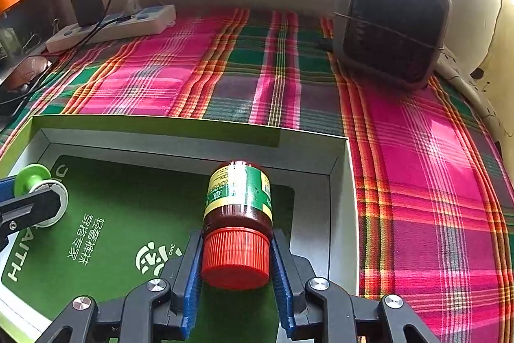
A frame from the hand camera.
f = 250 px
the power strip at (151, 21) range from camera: 30 cm
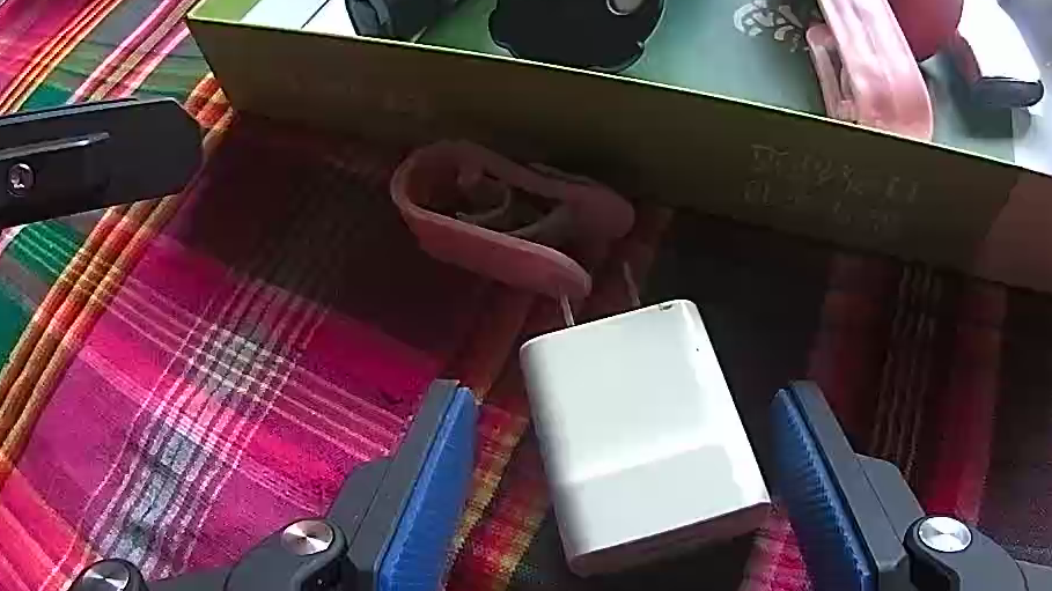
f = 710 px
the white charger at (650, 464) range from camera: 11 cm
